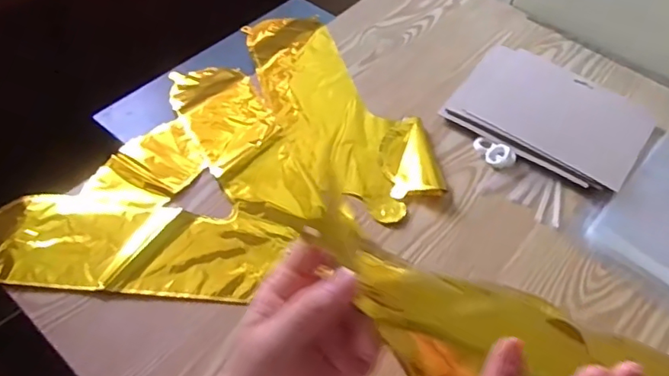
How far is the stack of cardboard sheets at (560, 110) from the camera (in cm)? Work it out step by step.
Edges: (469, 74), (637, 159)
Physical size ≈ 24.0 cm
Apparent size = √((637 − 469)² + (159 − 74)²) = 188 px
Focal length ≈ 550 px
Distance = focal length × physical size ÷ apparent size = 550 × 24.0 ÷ 188 = 70.2 cm
